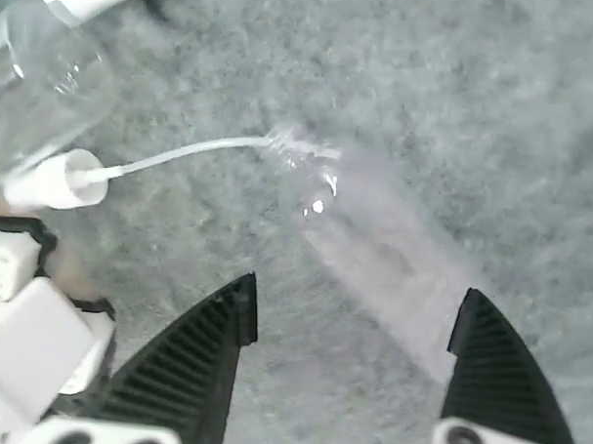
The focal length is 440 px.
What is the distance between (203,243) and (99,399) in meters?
0.118

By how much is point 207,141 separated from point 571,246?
0.153 metres

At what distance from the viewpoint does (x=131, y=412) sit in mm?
83

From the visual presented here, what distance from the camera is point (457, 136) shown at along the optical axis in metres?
0.165

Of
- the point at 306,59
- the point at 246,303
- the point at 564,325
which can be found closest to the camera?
the point at 246,303

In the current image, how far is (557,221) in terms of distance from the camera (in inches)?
6.87

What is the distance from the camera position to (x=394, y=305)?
0.202m

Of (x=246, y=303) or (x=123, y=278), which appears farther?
(x=123, y=278)

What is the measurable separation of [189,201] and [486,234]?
12.5cm

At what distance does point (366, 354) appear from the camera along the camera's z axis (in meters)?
0.217

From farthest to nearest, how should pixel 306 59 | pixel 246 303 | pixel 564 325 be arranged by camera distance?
pixel 564 325 > pixel 306 59 > pixel 246 303

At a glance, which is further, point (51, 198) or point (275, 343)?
point (275, 343)

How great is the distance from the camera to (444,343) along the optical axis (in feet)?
0.680

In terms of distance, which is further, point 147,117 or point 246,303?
point 147,117

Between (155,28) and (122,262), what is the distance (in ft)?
0.347

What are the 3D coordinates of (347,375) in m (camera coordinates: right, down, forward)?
(0.026, 0.078, 0.225)

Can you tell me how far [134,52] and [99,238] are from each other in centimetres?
8.6

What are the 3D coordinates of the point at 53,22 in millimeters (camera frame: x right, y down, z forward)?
(-91, -75, 166)

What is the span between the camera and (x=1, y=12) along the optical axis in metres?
0.166

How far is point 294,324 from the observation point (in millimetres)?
215

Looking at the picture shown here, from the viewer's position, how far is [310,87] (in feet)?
0.536

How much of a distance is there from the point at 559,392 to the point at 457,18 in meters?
0.180

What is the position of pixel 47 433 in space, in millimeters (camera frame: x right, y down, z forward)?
(-41, 35, 72)
